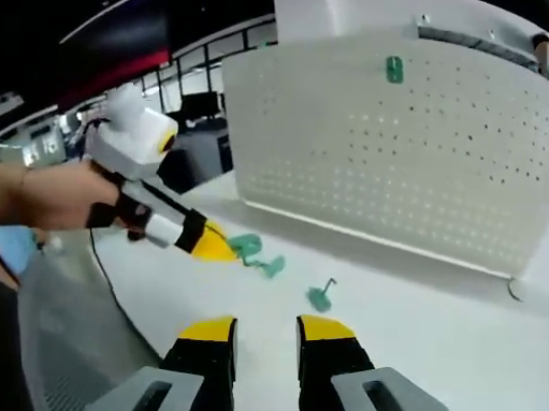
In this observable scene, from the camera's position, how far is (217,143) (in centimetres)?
226.2

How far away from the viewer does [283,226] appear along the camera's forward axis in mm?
486

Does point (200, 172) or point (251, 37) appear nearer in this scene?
point (200, 172)

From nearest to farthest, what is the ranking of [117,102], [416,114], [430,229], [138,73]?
[117,102]
[416,114]
[430,229]
[138,73]

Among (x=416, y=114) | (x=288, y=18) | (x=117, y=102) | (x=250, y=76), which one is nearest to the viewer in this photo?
(x=117, y=102)

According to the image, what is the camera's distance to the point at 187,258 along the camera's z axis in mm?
408

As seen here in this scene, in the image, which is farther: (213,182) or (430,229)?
(213,182)

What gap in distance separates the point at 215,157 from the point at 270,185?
2.01 metres

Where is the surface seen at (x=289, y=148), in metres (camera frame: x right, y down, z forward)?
(0.030, -0.114, 0.446)

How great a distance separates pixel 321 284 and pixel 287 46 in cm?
41.7

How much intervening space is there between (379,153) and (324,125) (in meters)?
0.11

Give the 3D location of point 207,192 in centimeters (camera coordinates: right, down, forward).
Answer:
(-20.6, -4.0, 68.5)

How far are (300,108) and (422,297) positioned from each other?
385 millimetres

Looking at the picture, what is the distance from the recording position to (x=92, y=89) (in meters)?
0.55

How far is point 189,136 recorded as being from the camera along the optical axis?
2.41 meters

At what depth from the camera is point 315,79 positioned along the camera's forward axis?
0.35 meters

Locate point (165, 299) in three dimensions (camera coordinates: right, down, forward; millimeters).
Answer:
(-173, 151, 312)

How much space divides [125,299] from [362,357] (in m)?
0.39

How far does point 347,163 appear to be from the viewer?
38.8 centimetres

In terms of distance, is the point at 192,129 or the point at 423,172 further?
the point at 192,129

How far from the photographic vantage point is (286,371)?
209 millimetres

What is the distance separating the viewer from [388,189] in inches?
14.21

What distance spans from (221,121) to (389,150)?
2.77 meters
